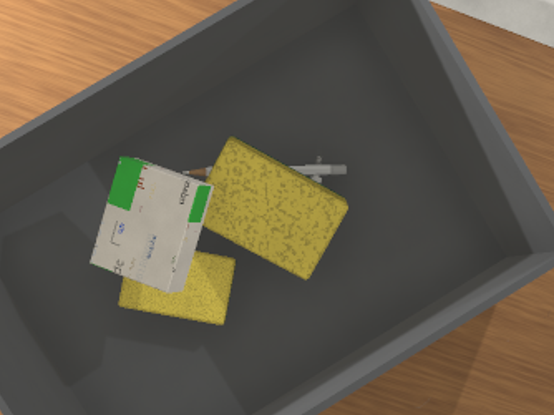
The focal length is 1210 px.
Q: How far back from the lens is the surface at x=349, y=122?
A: Approximately 1031 mm
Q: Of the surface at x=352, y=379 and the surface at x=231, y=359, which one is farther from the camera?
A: The surface at x=231, y=359
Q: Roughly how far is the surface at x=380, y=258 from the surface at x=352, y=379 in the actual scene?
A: Approximately 217 mm
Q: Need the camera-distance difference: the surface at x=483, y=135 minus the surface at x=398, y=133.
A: Approximately -174 mm
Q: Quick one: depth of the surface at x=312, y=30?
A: Approximately 1036 mm
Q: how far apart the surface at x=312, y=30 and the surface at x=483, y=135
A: Approximately 234 mm
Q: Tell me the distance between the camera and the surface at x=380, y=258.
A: Approximately 1024 mm
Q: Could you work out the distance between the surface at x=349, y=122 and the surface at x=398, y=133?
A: Approximately 43 mm
